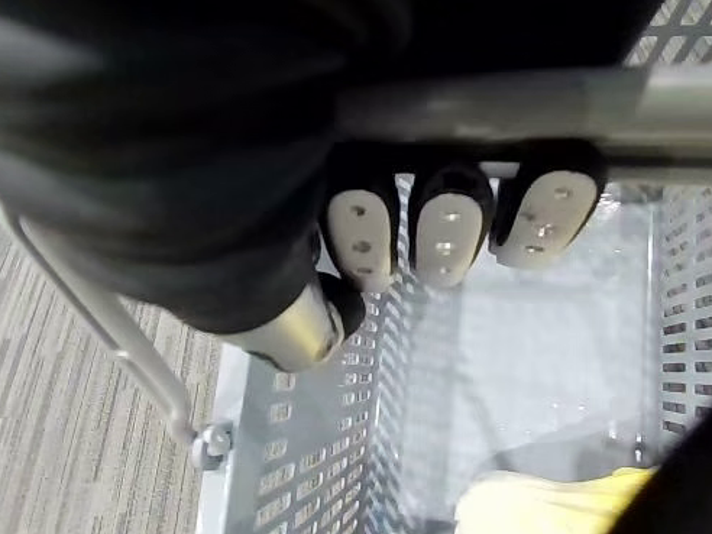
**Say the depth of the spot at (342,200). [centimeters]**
8.3 cm

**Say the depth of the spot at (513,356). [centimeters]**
34.9 cm

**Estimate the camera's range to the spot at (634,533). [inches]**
3.1 in

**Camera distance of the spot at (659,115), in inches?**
2.6 in

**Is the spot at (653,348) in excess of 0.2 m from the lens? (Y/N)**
Y

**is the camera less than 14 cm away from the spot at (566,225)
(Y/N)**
Y

